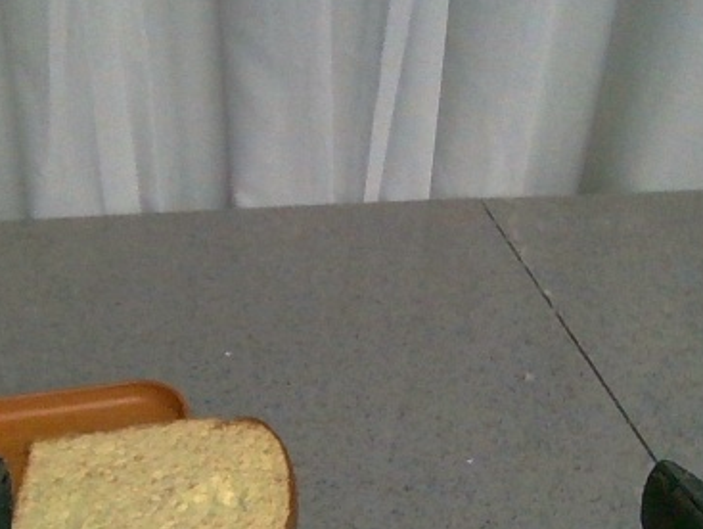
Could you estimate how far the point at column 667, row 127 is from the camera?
Roughly 28.6 in.
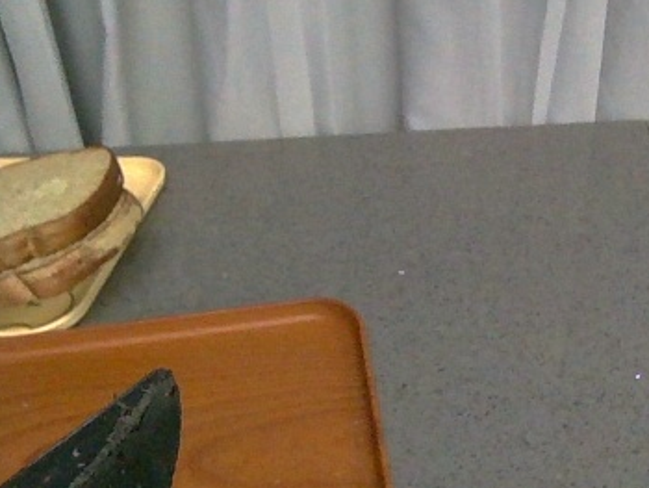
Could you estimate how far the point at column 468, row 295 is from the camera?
Roughly 19.2 in.
